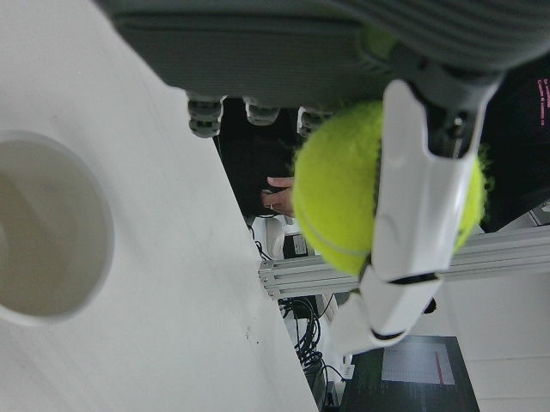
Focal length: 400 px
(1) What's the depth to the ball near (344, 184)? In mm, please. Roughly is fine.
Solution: 105 millimetres
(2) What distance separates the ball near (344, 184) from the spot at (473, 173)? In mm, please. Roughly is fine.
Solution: 36 millimetres
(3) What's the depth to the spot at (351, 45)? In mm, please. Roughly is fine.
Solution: 79 millimetres
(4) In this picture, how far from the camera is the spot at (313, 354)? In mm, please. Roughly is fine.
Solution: 1117 millimetres
